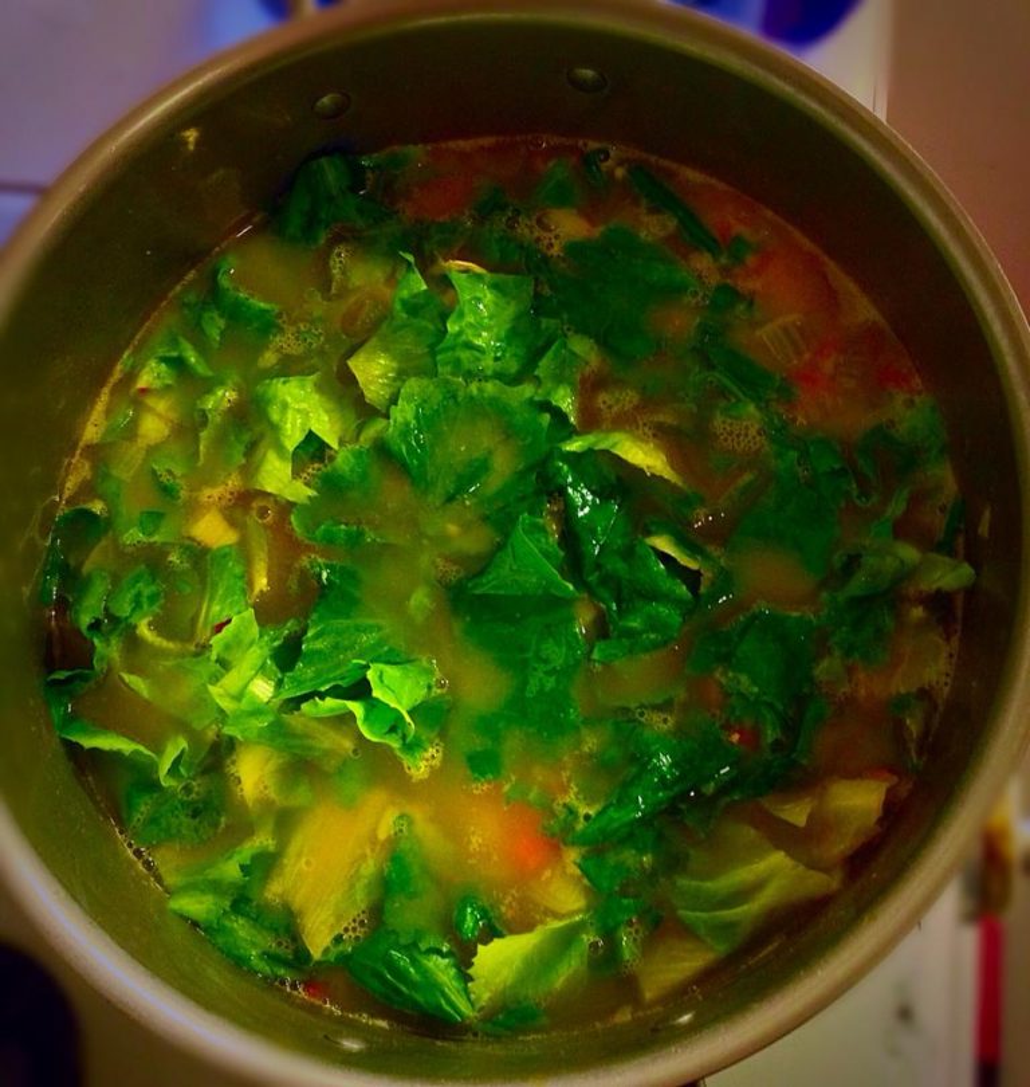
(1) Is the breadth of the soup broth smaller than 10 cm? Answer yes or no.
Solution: no
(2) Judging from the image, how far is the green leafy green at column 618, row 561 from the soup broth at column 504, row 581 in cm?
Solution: 3.2 cm
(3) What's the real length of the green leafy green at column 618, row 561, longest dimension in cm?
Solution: 5.9 cm
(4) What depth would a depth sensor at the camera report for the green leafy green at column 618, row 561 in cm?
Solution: 54.0 cm
